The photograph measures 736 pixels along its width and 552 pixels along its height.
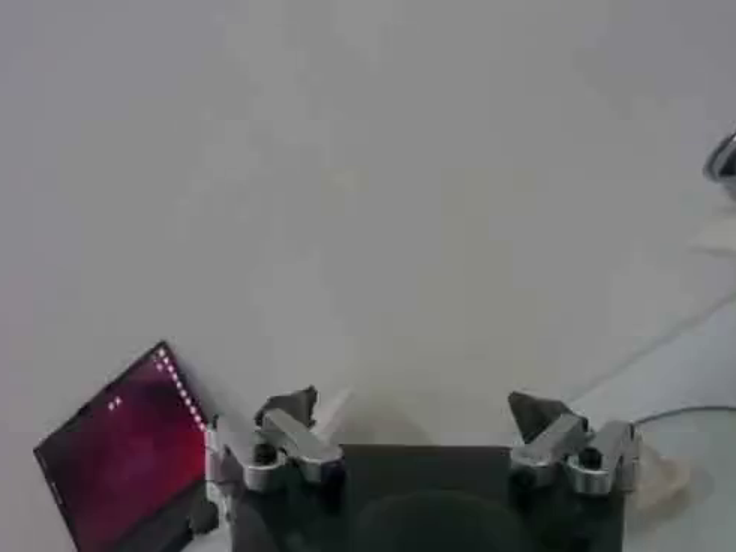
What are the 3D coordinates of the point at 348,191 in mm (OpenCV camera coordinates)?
(-27, -123, 720)

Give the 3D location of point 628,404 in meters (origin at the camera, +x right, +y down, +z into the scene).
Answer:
(0.323, 0.159, 0.595)

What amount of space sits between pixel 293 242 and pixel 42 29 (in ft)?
1.703

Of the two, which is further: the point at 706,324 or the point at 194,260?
the point at 194,260

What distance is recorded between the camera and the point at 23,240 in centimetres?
89.7

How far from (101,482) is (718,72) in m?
1.157

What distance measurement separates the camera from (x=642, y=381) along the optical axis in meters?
0.614

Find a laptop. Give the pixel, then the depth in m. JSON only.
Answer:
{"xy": [123, 456], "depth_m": 0.907}

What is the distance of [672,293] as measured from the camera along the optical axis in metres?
0.636

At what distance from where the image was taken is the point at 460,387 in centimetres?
74.8

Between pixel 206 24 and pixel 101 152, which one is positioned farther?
pixel 101 152

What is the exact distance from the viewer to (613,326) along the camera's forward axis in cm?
66.6

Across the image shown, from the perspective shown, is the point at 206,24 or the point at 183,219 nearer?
the point at 206,24

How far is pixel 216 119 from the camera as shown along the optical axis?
751 mm

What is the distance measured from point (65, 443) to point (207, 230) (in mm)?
527

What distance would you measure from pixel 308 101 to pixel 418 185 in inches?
7.81

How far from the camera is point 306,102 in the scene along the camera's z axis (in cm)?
70.7

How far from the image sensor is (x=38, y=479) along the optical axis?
3.319 feet
